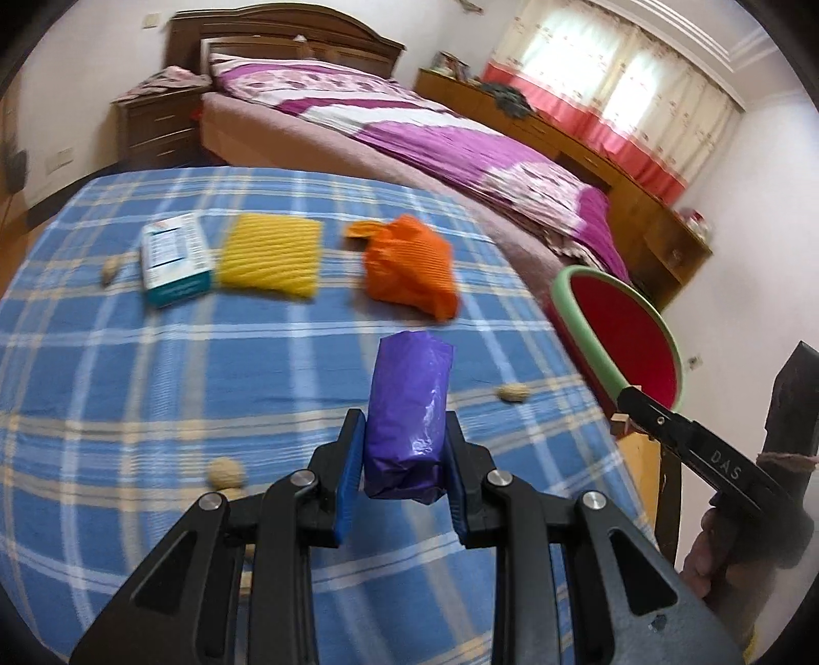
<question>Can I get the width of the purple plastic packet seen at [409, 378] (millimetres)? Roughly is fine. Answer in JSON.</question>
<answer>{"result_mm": 29}</answer>
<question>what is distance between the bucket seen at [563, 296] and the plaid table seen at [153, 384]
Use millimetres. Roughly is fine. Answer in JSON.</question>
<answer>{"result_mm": 365}</answer>
